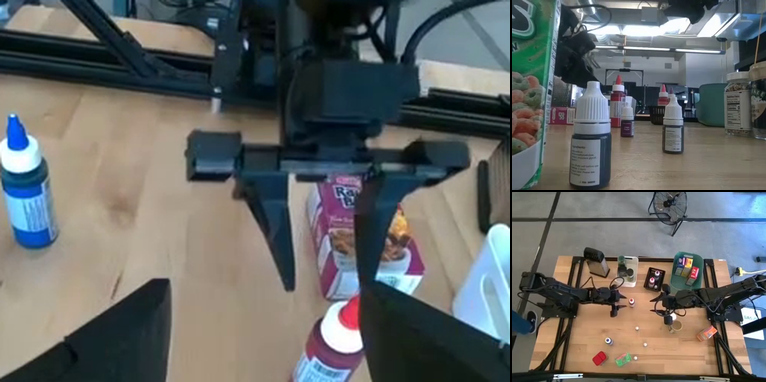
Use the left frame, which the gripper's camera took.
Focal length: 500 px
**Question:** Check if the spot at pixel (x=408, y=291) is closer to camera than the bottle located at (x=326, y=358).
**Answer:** No.

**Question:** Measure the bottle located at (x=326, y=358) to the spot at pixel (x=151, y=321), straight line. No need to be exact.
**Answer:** 23 cm.

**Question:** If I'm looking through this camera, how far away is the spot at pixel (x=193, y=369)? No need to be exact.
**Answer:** 35 cm.

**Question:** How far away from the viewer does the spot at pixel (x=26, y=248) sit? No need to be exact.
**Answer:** 40 cm.

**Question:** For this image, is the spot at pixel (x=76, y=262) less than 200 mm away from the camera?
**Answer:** No.

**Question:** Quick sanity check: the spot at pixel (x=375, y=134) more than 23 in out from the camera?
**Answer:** No.

